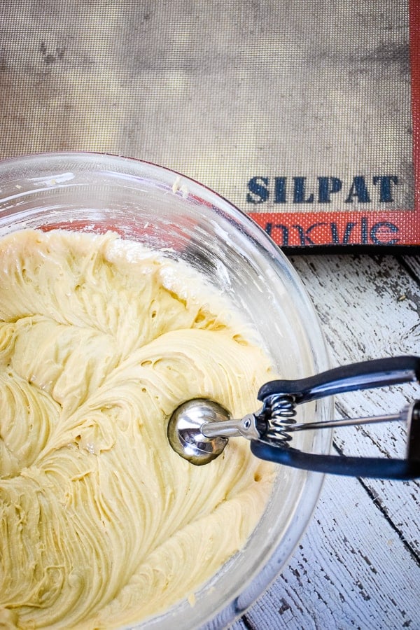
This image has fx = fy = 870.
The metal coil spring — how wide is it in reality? About 1.8 centimetres.
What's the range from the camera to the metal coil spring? About 54.4 centimetres.
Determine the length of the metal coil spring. About 3.1 centimetres.
